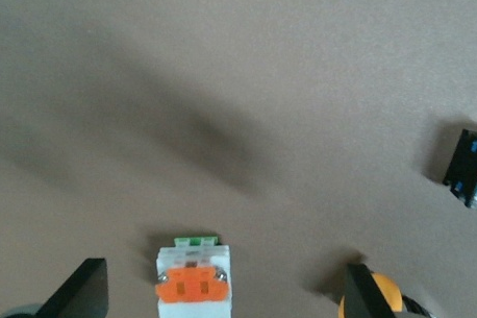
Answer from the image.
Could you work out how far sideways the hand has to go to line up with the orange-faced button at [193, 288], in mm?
left: 19
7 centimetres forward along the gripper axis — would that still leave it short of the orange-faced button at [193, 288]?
no
